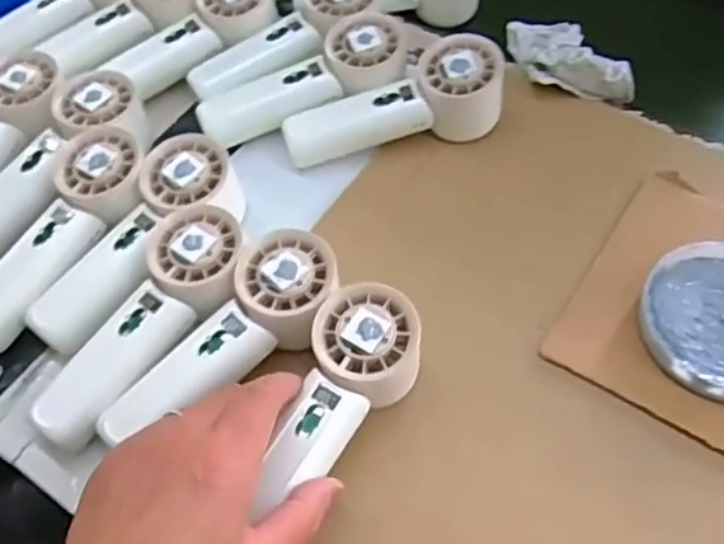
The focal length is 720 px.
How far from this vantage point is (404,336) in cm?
38.5

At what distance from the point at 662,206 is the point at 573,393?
15.4cm

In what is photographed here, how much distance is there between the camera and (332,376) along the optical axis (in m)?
0.377

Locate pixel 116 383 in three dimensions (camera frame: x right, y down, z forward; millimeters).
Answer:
(-136, 62, 398)

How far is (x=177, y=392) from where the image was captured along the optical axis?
39.4 cm

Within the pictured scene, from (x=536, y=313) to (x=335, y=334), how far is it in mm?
138

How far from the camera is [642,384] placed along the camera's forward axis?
0.414m

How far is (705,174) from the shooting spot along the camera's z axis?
0.500 m

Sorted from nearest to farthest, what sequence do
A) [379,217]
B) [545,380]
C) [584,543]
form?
[584,543] < [545,380] < [379,217]

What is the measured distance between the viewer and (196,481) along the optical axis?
0.293 meters

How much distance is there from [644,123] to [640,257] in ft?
0.394

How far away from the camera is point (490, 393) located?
41.2cm

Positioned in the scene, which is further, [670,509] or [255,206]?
[255,206]

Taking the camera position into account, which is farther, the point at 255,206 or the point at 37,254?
the point at 255,206

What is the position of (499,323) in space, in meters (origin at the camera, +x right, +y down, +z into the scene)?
(0.085, 0.032, 0.441)

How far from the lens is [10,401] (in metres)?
0.427

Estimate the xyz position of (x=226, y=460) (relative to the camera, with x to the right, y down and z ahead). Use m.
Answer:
(-0.057, 0.079, 0.302)

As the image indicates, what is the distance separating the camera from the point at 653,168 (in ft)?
1.632

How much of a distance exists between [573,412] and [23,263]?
0.341 metres

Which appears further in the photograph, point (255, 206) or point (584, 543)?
point (255, 206)

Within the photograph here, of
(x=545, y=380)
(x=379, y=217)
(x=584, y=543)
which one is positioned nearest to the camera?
(x=584, y=543)

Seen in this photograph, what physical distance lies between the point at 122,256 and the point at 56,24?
0.800 ft

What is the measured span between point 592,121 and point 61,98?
377mm
